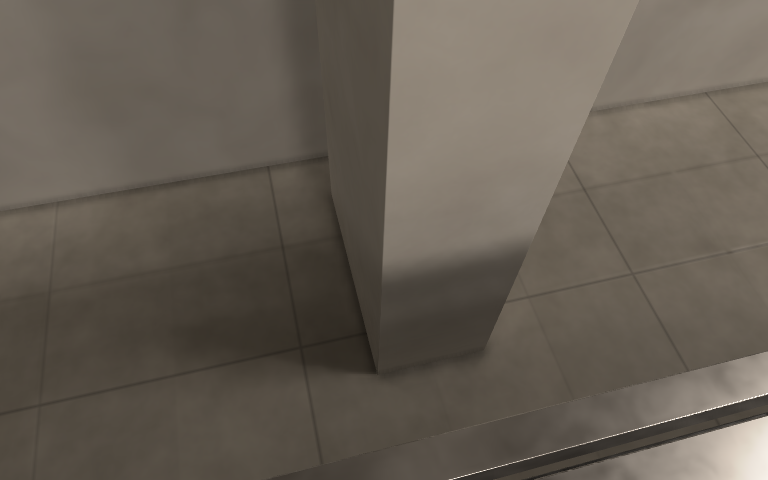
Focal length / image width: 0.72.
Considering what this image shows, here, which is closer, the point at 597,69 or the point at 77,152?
the point at 597,69

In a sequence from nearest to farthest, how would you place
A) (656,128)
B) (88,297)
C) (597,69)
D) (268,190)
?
(597,69) < (88,297) < (268,190) < (656,128)

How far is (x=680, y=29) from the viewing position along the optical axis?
7.186ft

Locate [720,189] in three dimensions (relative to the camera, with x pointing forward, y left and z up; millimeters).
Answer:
(2236, -1348, 202)

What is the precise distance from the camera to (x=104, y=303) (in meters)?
1.89

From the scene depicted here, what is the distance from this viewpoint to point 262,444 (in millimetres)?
1646

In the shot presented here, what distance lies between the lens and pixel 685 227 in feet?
6.98

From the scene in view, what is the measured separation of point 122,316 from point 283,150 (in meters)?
0.84

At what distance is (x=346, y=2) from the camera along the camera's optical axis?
3.344 ft

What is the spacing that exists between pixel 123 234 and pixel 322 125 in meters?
0.84

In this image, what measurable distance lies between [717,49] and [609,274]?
3.757ft

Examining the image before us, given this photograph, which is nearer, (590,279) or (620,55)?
(590,279)

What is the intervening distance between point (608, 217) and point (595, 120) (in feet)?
1.73

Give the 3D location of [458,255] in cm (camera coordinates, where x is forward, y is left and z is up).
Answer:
(126.0, -16.8, -3.5)

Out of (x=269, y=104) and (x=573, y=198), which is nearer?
(x=269, y=104)

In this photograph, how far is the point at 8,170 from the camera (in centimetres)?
194.4

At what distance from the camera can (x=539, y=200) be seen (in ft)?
3.79

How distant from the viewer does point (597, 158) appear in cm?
231.2

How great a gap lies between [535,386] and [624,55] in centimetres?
137.6

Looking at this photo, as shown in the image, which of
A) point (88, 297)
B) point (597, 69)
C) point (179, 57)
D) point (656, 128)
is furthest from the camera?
point (656, 128)

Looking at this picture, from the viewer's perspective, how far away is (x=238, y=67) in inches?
72.15

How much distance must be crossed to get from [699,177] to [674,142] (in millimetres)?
198

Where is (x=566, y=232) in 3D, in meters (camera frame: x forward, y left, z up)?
(2.099, -0.686, 0.028)
